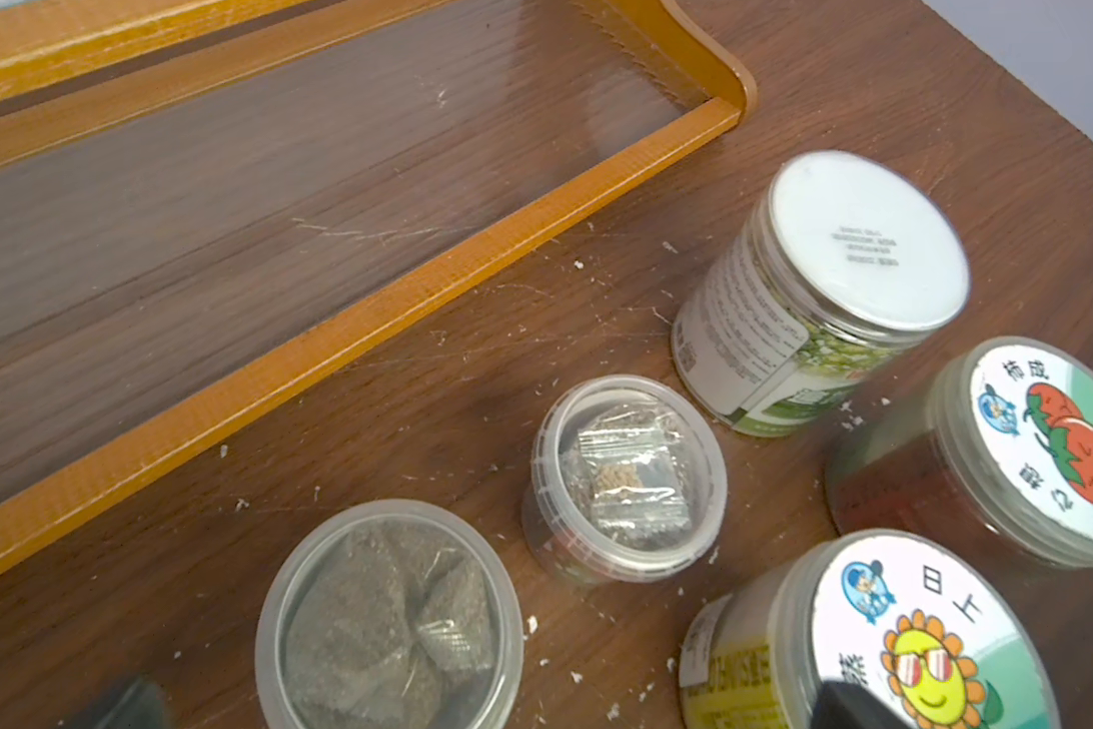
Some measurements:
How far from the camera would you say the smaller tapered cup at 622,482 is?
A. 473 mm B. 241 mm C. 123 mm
B. 241 mm
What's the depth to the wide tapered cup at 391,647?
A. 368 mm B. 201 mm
B. 201 mm
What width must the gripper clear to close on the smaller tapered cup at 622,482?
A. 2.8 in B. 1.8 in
A. 2.8 in
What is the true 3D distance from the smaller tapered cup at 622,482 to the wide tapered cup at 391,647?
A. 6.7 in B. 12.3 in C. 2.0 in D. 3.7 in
D. 3.7 in
